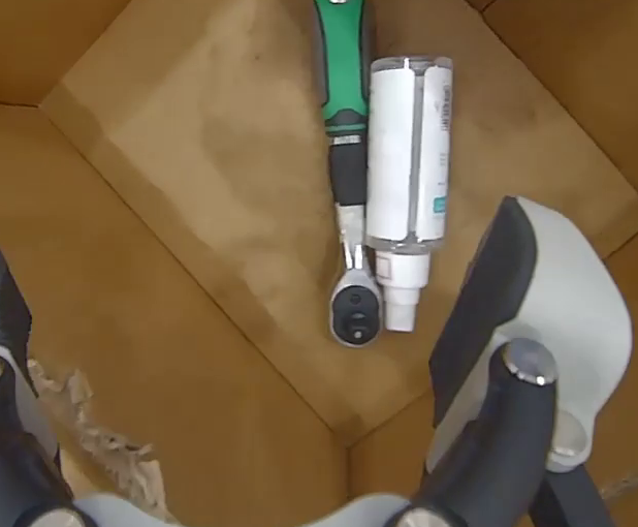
[INFO] distance between the green-handled ratchet wrench seen at column 342, row 105 and pixel column 567, row 251: 188 millimetres
[INFO] the green-handled ratchet wrench seen at column 342, row 105 camera distance: 257 millimetres
[INFO] pixel column 358, row 227 z-depth: 272 millimetres
[INFO] true distance pixel column 347, row 407 to pixel column 463, row 202: 138 millimetres
[INFO] camera depth of pixel column 463, row 202: 284 millimetres
[INFO] pixel column 358, row 227 ↔ pixel column 325, row 345 distance: 78 millimetres
[INFO] farthest of pixel column 325, row 345 and pixel column 567, row 251: pixel column 325, row 345
[INFO] distance camera to pixel column 347, row 407: 317 millimetres
